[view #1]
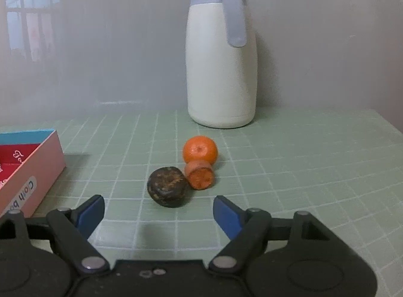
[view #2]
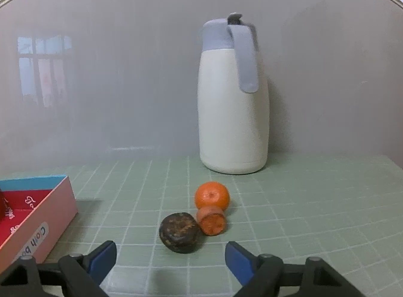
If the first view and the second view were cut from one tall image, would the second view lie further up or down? up
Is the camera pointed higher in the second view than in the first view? yes
